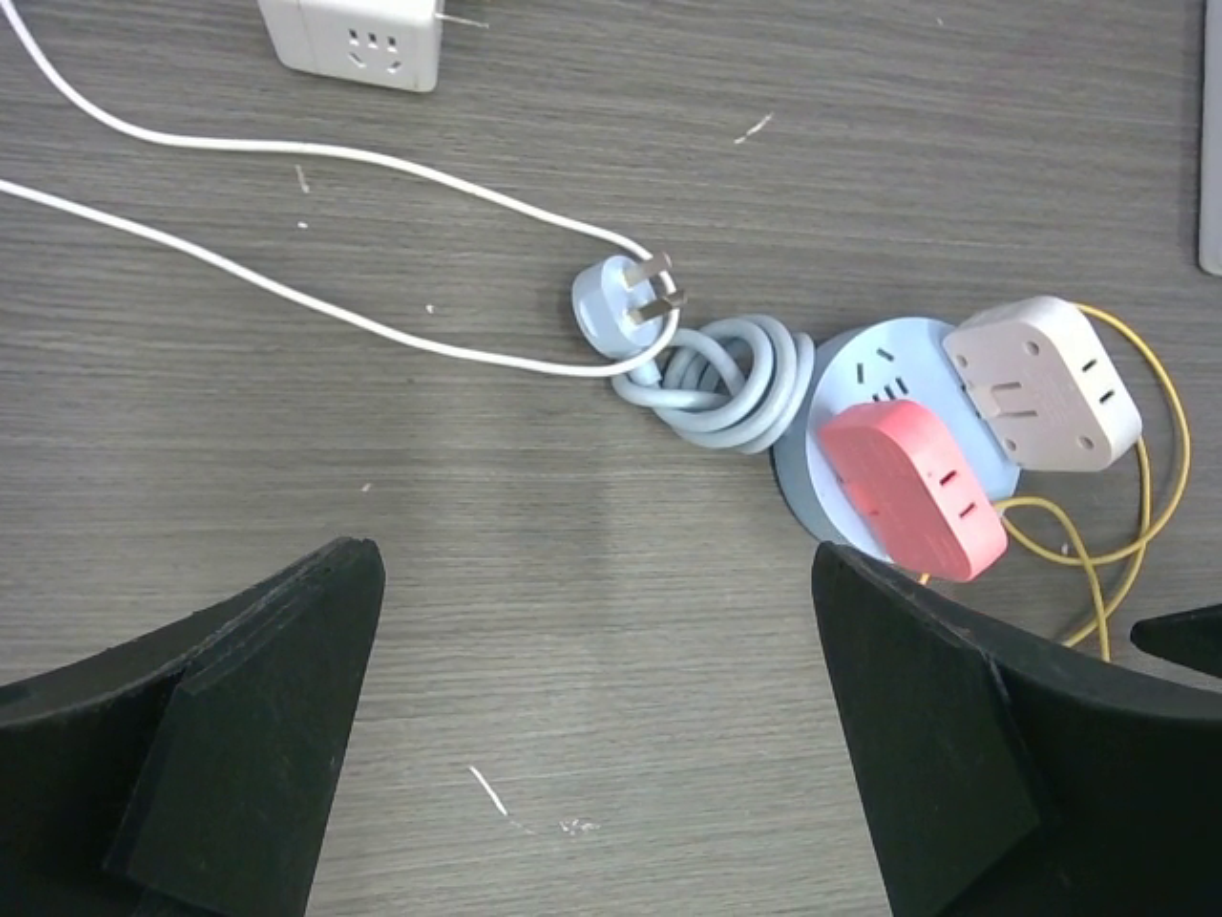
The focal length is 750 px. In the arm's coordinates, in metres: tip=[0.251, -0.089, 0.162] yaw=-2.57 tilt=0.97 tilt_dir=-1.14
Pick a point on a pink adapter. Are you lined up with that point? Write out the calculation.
Pink adapter: pixel (913, 486)
Going straight down, the gripper lands at: (519, 538)
Error right in the picture ~ 0.119 m
Error up in the picture ~ 0.019 m
Picture right, in the arm's axes = (cos(yaw), sin(yaw)) = (cos(-2.57), sin(-2.57)) = (-0.841, -0.541)
Picture up, in the arm's axes = (-sin(yaw), cos(yaw)) = (0.541, -0.841)
Move = error right * picture right + error up * picture up = 0.119 * (-0.841, -0.541) + 0.019 * (0.541, -0.841) = (-0.090, -0.080) m
New position = tip + move = (0.251, -0.089) + (-0.090, -0.080) = (0.161, -0.169) m
Distance to move = sqrt((-0.090)**2 + (-0.080)**2) = 0.120 m
Lined up (within 0.02 m)? 0.120 >= 0.02, so no
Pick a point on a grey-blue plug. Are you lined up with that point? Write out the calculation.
Grey-blue plug: pixel (621, 300)
Going straight down, the gripper lands at: (519, 538)
Error right in the picture ~ 0.034 m
Error up in the picture ~ 0.088 m
Picture right, in the arm's axes = (cos(yaw), sin(yaw)) = (cos(-2.57), sin(-2.57)) = (-0.841, -0.541)
Picture up, in the arm's axes = (-sin(yaw), cos(yaw)) = (0.541, -0.841)
Move = error right * picture right + error up * picture up = 0.034 * (-0.841, -0.541) + 0.088 * (0.541, -0.841) = (0.019, -0.092) m
New position = tip + move = (0.251, -0.089) + (0.019, -0.092) = (0.270, -0.181) m
Distance to move = sqrt(0.019**2 + (-0.092)**2) = 0.094 m
Lined up (within 0.02 m)? 0.094 >= 0.02, so no
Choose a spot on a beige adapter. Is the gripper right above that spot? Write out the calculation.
Beige adapter: pixel (1041, 384)
Going straight down, the gripper lands at: (519, 538)
Error right in the picture ~ 0.173 m
Error up in the picture ~ 0.055 m
Picture right, in the arm's axes = (cos(yaw), sin(yaw)) = (cos(-2.57), sin(-2.57)) = (-0.841, -0.541)
Picture up, in the arm's axes = (-sin(yaw), cos(yaw)) = (0.541, -0.841)
Move = error right * picture right + error up * picture up = 0.173 * (-0.841, -0.541) + 0.055 * (0.541, -0.841) = (-0.116, -0.140) m
New position = tip + move = (0.251, -0.089) + (-0.116, -0.140) = (0.135, -0.229) m
Distance to move = sqrt((-0.116)**2 + (-0.140)**2) = 0.182 m
Lined up (within 0.02 m)? 0.182 >= 0.02, so no
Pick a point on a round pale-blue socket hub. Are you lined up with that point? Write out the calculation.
Round pale-blue socket hub: pixel (871, 373)
Going straight down, the gripper lands at: (519, 538)
Error right in the picture ~ 0.133 m
Error up in the picture ~ 0.065 m
Picture right, in the arm's axes = (cos(yaw), sin(yaw)) = (cos(-2.57), sin(-2.57)) = (-0.841, -0.541)
Picture up, in the arm's axes = (-sin(yaw), cos(yaw)) = (0.541, -0.841)
Move = error right * picture right + error up * picture up = 0.133 * (-0.841, -0.541) + 0.065 * (0.541, -0.841) = (-0.077, -0.127) m
New position = tip + move = (0.251, -0.089) + (-0.077, -0.127) = (0.174, -0.216) m
Distance to move = sqrt((-0.077)**2 + (-0.127)**2) = 0.149 m
Lined up (within 0.02 m)? 0.149 >= 0.02, so no
